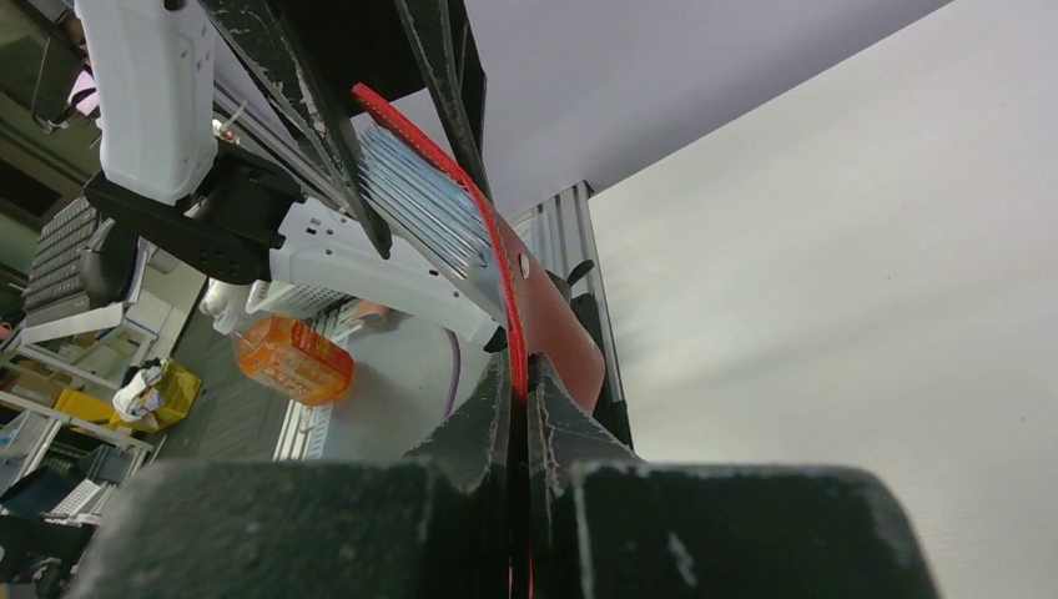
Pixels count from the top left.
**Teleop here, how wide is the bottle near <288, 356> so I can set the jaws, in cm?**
I'd say 9.7 cm.

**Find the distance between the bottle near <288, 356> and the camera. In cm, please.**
Looks like 74.1 cm.

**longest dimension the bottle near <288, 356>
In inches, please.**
6.5 in, roughly.

